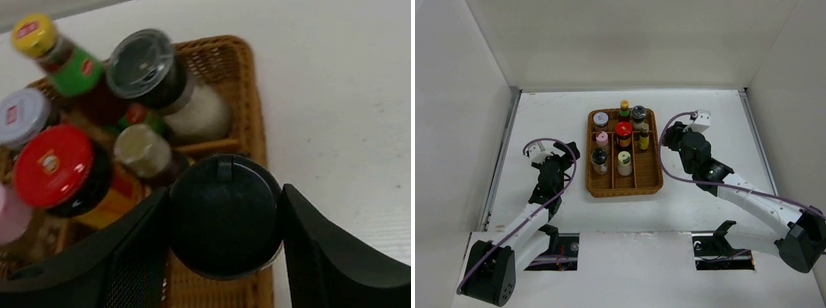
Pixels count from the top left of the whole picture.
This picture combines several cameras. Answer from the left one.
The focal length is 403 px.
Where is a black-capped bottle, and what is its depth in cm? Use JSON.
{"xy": [224, 226], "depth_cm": 13.2}
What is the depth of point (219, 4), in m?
0.530
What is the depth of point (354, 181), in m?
0.372
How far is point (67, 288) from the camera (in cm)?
6.2
